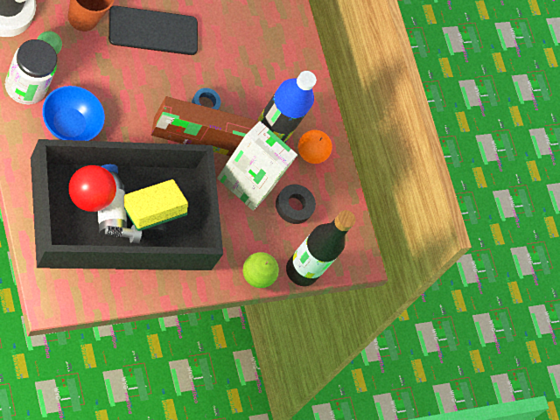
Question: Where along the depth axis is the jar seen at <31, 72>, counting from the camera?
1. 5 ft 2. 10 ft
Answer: 2. 10 ft

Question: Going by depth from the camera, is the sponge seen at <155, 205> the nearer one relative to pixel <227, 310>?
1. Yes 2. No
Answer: 1. Yes

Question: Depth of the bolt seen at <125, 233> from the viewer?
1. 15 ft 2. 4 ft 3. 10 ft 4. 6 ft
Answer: 3. 10 ft

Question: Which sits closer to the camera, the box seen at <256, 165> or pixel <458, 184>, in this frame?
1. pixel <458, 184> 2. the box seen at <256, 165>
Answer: 2. the box seen at <256, 165>

